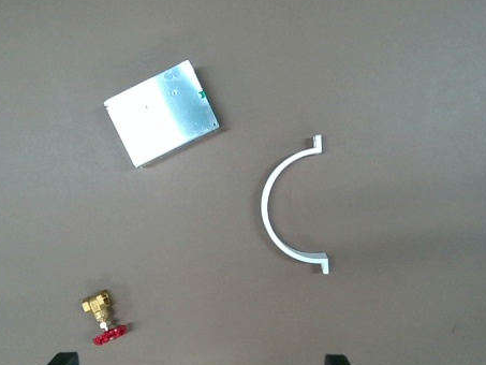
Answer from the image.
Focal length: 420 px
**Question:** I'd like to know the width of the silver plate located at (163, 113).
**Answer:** 13.1 centimetres.

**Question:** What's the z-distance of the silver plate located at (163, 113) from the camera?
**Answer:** 56.7 centimetres.

